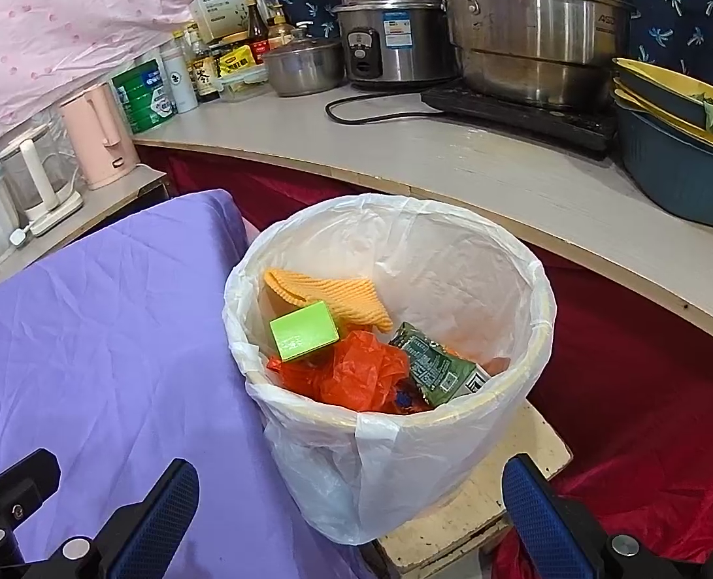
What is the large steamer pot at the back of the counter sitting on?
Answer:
A flat black cooktop
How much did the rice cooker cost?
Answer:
Can't tell from the photo
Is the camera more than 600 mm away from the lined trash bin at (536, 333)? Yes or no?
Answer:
no
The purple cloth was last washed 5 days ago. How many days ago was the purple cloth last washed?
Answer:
5 days ago
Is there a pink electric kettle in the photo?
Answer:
Yes, there is a pink kettle on the left.
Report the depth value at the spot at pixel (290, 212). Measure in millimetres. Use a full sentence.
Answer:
In this image, the depth of the spot at pixel (290, 212) is roughly 707 mm.
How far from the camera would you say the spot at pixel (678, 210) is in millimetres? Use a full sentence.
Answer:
Seen from the camera, the spot at pixel (678, 210) lies at a depth of 327 mm.
